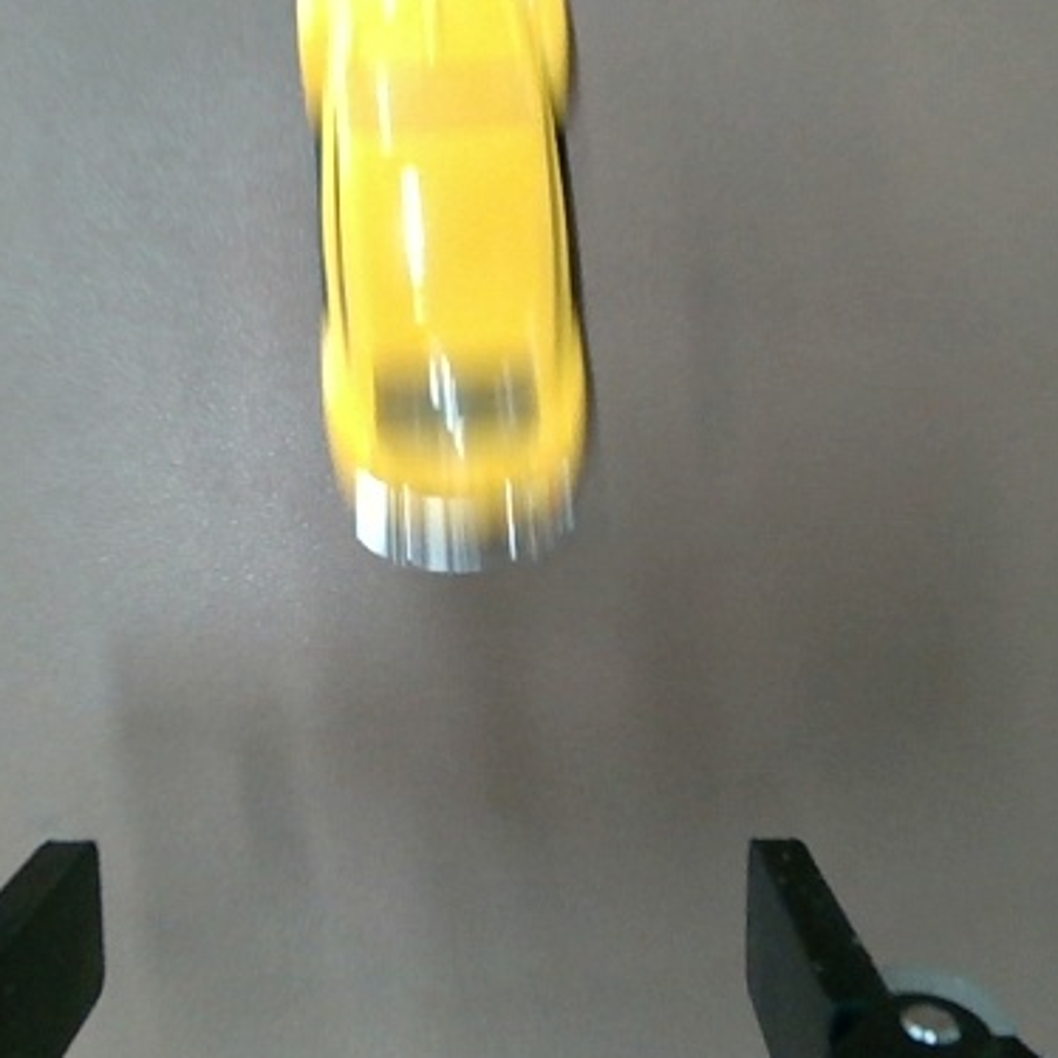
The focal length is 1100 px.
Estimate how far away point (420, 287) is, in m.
0.170
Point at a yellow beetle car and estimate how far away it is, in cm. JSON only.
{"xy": [434, 7], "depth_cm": 17.7}
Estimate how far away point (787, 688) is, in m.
0.210
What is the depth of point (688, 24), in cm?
20.8
